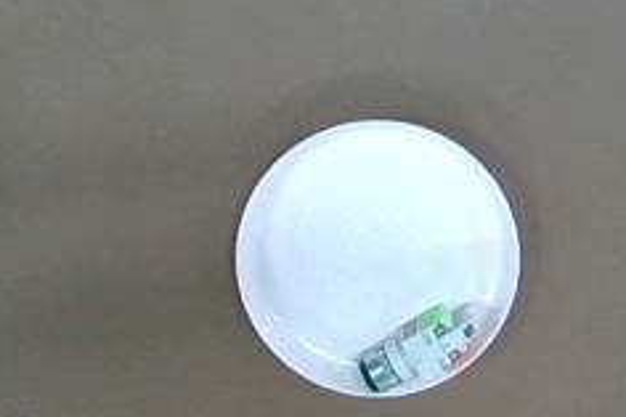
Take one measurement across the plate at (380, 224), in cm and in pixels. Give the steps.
Real size ≈ 18.3 cm
Opposite edges: (237, 258), (518, 258)
Size in pixels = 518 - 237 = 281 px
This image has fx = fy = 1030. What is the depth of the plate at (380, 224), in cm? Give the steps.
Depth = focal length · real size / size in pixels = 1030 · 18.3 / 281 = 67.1 cm
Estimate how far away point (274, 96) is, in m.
0.673
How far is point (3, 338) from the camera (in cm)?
68.6
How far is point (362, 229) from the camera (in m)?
0.674
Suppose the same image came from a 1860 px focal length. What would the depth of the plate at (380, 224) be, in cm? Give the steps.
Depth = focal length · real size / size in pixels = 1860 · 18.3 / 281 = 121.1 cm
